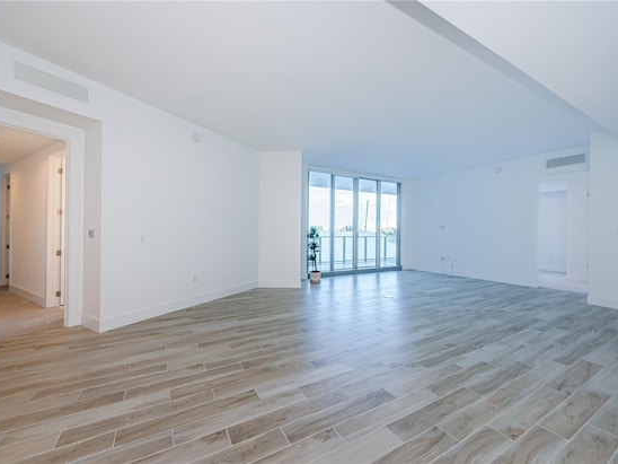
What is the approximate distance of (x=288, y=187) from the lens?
6.06 meters

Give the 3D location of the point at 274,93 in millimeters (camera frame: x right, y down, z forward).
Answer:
(-439, -1721, 3448)

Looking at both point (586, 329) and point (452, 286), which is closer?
point (586, 329)

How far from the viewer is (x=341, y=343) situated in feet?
10.2

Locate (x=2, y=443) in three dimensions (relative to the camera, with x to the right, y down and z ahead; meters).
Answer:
(-1.79, 1.23, 1.53)

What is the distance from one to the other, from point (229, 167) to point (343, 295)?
10.8 ft

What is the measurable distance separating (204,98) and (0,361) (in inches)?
139

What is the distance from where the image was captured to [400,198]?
9.49 metres

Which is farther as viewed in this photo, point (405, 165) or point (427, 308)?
point (405, 165)

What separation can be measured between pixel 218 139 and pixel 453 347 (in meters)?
4.72

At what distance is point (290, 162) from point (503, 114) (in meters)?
3.73

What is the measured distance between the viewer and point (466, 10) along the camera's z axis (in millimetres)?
1637

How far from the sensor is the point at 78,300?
3486mm

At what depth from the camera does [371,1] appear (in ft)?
6.83

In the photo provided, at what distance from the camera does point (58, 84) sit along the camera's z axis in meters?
2.86

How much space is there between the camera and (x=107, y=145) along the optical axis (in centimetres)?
333

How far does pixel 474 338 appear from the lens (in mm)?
3399

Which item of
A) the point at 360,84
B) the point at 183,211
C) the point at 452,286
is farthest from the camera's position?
the point at 452,286

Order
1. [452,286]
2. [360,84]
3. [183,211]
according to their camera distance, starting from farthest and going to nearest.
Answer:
[452,286]
[183,211]
[360,84]

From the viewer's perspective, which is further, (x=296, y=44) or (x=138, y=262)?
(x=138, y=262)

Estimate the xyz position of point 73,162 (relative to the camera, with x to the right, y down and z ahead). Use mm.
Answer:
(-3055, -906, 3453)

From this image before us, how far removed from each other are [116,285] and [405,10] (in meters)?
4.17

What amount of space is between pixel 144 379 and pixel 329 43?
334cm
